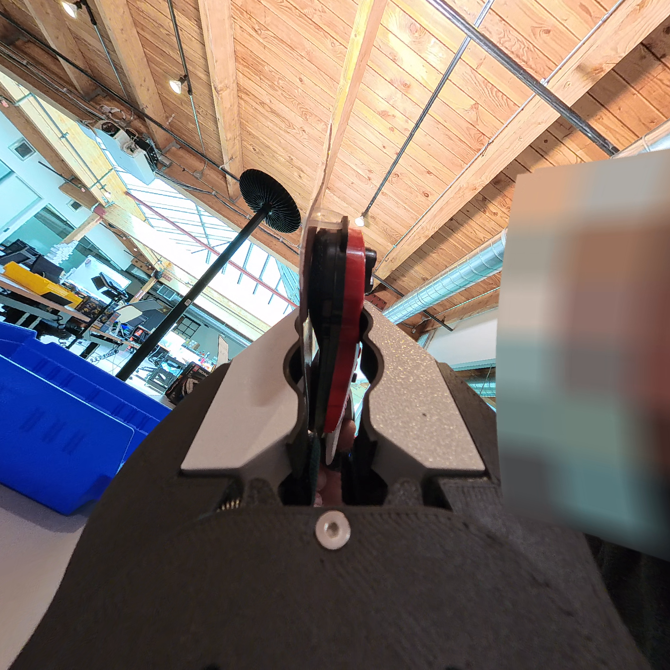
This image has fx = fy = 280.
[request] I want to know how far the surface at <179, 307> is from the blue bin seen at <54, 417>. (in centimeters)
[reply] 120.0 centimeters
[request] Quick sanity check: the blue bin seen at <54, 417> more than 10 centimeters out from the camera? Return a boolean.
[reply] True
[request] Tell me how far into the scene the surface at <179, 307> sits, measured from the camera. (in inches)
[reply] 54.4 inches
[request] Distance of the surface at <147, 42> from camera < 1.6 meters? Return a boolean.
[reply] False
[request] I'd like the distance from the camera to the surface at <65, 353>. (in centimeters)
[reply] 47.9 centimeters
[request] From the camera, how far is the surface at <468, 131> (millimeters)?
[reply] 2223 millimeters
